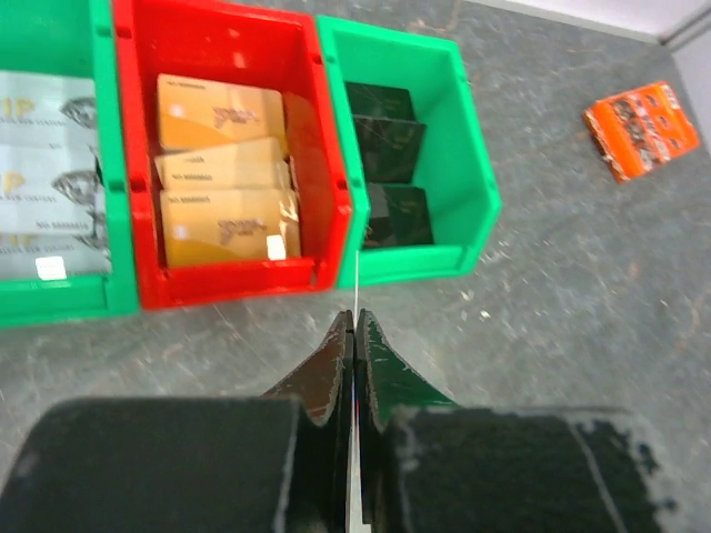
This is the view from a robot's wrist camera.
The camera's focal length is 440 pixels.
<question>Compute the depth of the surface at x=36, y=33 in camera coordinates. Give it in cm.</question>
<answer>It's roughly 24.6 cm from the lens.</answer>
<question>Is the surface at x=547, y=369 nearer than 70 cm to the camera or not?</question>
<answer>yes</answer>
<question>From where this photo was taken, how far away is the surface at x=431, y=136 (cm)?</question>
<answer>Estimated at 36.5 cm.</answer>
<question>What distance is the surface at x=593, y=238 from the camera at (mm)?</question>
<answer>Roughly 477 mm from the viewpoint.</answer>
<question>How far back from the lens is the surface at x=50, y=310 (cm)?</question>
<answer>Roughly 22.6 cm.</answer>
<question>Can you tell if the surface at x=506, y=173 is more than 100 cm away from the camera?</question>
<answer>no</answer>
